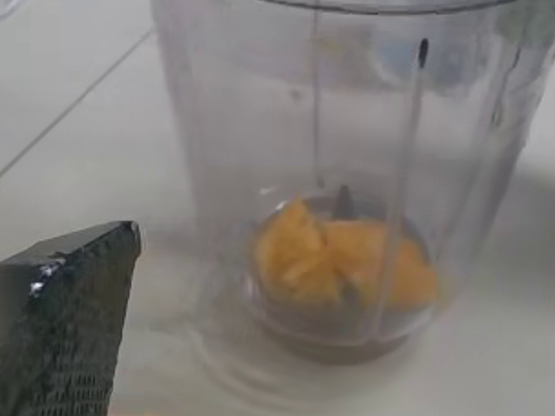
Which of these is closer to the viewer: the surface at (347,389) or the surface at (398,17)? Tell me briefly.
The surface at (398,17) is closer.
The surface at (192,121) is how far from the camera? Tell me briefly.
19.9 cm.
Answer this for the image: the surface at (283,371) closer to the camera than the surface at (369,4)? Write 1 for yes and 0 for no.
0
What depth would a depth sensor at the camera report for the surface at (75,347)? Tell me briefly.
About 7.6 cm.
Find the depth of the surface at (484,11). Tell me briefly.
15.7 cm or so.
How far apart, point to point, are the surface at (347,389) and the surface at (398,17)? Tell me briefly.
Somewhere around 15.2 cm.
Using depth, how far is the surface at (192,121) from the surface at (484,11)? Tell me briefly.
Just about 8.3 cm.
